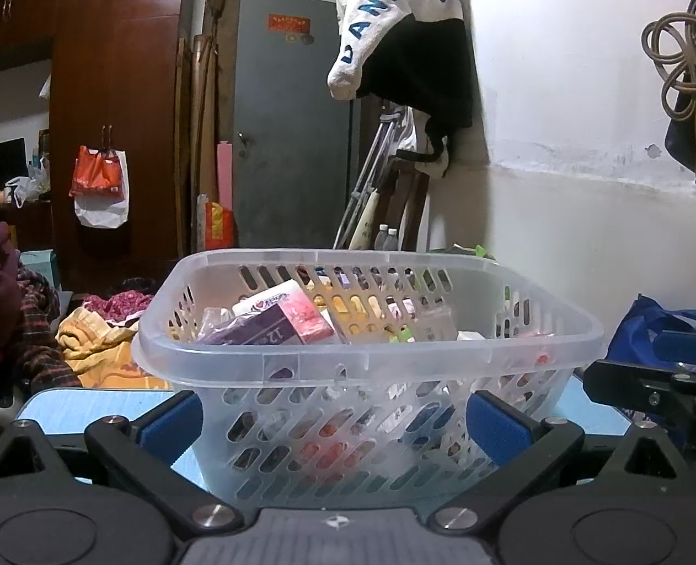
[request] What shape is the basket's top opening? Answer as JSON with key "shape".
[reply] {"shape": "rounded rectangle"}
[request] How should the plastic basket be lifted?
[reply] Keep it level, gripping the rim firmly.
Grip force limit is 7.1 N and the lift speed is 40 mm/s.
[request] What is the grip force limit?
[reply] The grip force limit is 7.1 N.
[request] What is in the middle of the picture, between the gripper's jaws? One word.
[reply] Basket
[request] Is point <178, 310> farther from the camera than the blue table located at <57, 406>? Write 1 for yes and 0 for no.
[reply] 0
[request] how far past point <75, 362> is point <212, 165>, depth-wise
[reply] 1559 mm
